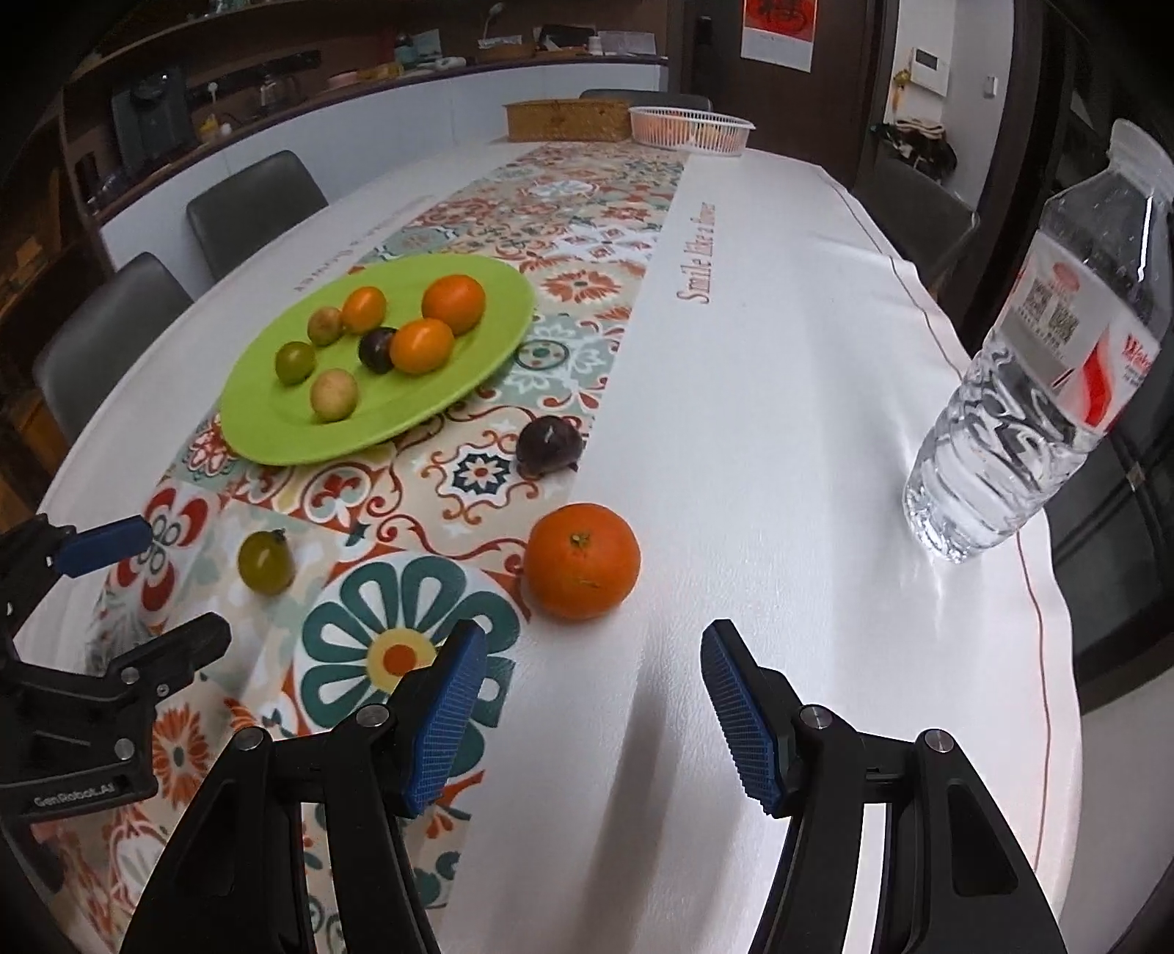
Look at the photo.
Q1. If the dark plum were nudged slightly to the left in the image, would the gap between it and the green tomato near (266, 562) in the photo shrink?
[A] no
[B] yes
A1. [B] yes

Q2. For someone standing behind the camera and facing the same way, is the dark plum to their left or right of the green tomato near (266, 562)?
[A] right
[B] left
A2. [A] right

